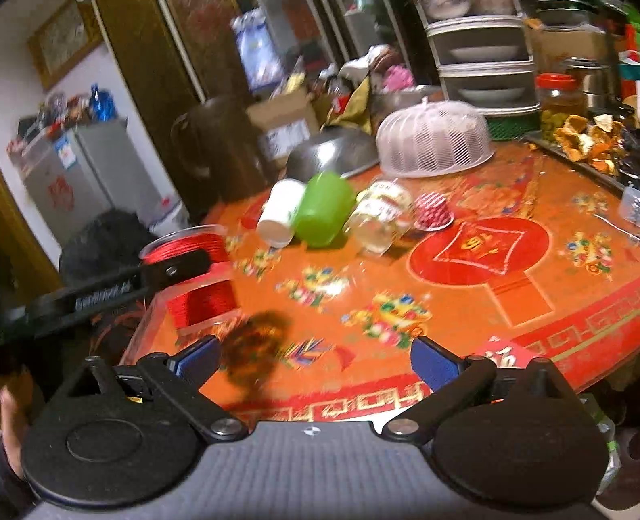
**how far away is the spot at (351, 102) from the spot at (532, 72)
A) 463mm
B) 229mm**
A)

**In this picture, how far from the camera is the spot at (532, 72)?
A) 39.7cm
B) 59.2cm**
A)

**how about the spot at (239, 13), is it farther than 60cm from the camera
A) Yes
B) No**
A)

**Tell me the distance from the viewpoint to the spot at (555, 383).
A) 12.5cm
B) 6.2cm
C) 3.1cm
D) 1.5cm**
B)

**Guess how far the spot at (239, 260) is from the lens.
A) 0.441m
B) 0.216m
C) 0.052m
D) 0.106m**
A)

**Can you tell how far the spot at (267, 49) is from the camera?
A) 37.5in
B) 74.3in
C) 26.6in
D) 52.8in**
A)

